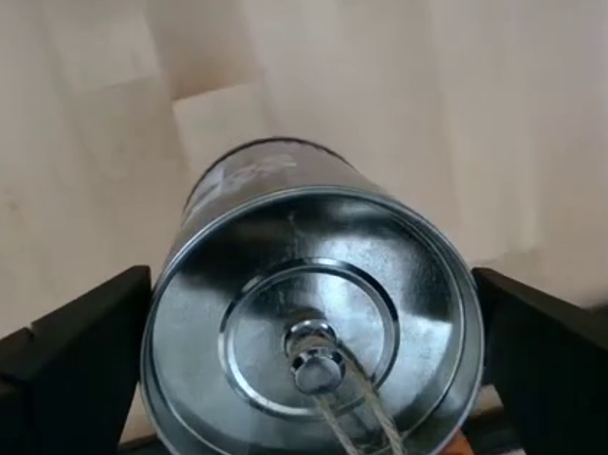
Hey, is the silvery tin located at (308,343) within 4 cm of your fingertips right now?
Yes
